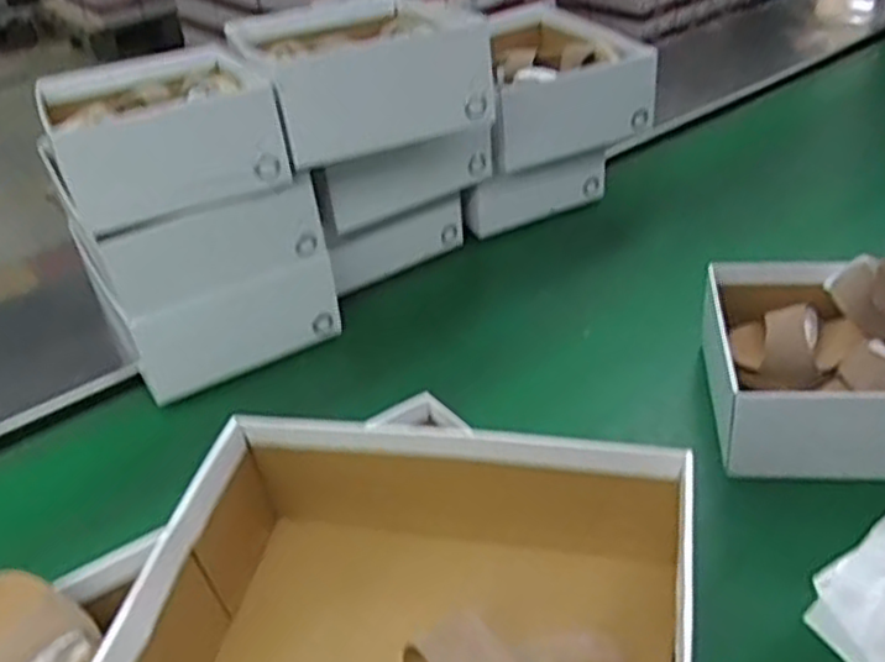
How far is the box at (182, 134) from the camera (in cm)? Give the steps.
Edges: (53, 166), (275, 103)
True size ~ 25.6 cm
Apparent size = sqrt((275 - 53)**2 + (166 - 103)**2) = 231 px
Focal length ~ 860 px
Depth = focal length * true size / apparent size = 860 * 25.6 / 231 = 95.3 cm
